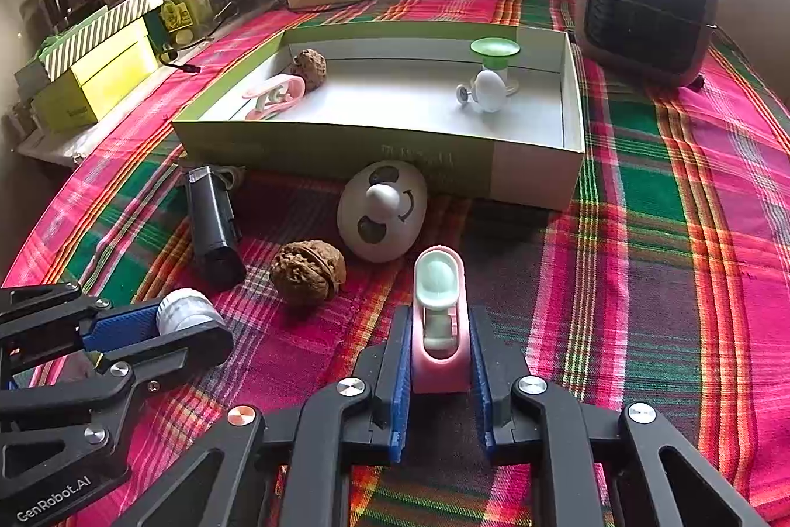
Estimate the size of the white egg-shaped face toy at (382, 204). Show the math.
Physical span ~ 4.5 cm
Endpoints: (370, 262), (392, 160)
Span in the image = sqrt((392 - 370)**2 + (262 - 160)**2) = 104 px
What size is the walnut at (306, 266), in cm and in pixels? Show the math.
Physical span ~ 2.6 cm
Endpoints: (305, 240), (310, 307)
Span in the image = sqrt((310 - 305)**2 + (307 - 240)**2) = 67 px
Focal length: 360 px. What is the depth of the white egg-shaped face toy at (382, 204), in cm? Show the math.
Depth = focal length * physical span / span in the image = 360 * 4.5 / 104 = 15.6 cm
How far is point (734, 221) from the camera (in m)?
0.152
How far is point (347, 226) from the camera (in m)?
0.150
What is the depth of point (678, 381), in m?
0.107
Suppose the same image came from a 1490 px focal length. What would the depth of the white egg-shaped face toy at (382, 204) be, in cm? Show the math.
Depth = focal length * physical span / span in the image = 1490 * 4.5 / 104 = 64.5 cm
